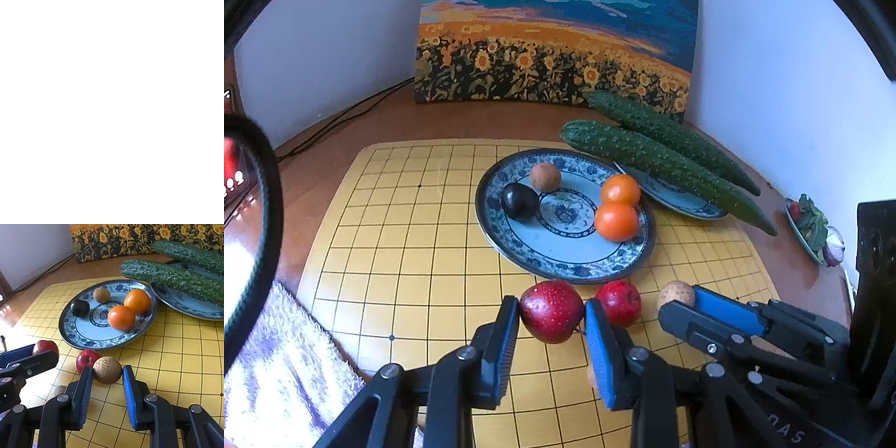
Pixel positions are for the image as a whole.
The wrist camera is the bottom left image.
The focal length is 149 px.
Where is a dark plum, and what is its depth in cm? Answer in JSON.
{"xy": [80, 307], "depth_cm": 21.3}
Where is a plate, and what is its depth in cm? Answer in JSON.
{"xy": [84, 336], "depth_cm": 20.0}
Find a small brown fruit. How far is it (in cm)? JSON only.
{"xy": [101, 295], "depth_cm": 22.2}
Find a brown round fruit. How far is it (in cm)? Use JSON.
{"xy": [107, 369], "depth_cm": 11.4}
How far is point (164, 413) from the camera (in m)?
0.065
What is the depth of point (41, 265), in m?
0.481
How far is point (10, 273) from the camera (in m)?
0.444
